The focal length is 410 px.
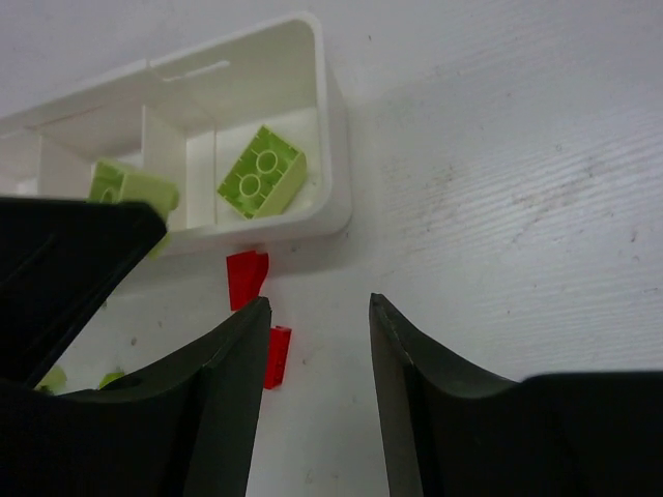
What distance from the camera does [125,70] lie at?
215mm

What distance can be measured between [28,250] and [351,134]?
166 millimetres

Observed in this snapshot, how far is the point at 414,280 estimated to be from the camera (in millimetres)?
210

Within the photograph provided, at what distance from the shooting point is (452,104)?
0.216 meters

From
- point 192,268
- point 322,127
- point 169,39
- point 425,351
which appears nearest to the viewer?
point 425,351

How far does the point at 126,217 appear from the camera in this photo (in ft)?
0.449

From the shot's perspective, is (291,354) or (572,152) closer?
(572,152)

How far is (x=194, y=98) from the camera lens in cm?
23.6

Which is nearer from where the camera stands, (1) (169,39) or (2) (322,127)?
(2) (322,127)

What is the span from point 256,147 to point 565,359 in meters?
0.187

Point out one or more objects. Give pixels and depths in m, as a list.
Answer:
- tray (334, 136): 0.188 m

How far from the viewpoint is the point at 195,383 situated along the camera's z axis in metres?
0.073

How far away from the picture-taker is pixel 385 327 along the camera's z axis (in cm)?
10.8

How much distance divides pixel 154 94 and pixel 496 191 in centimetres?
19.4

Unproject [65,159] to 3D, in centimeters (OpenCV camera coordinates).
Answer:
(-18.4, -6.3, 27.8)

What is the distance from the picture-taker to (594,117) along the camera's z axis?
0.191 meters

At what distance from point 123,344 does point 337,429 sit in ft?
0.512

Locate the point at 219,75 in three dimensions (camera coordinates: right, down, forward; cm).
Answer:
(-6.1, -9.5, 21.8)
